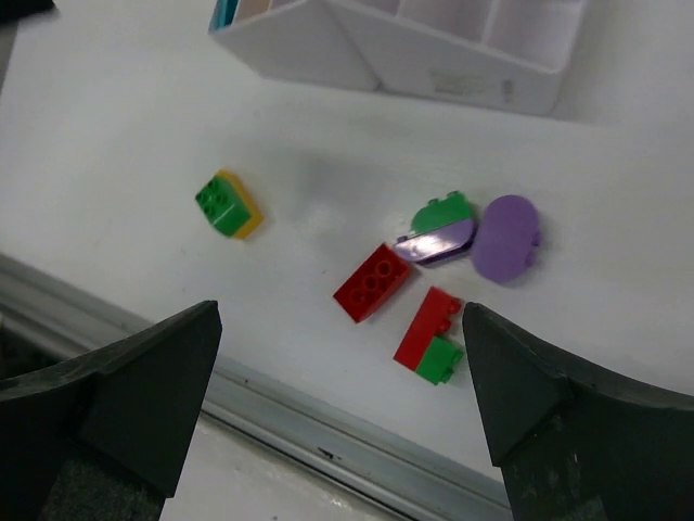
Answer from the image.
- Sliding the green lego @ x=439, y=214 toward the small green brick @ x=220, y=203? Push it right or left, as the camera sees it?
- left
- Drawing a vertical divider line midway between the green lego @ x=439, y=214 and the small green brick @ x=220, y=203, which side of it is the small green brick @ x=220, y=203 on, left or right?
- left
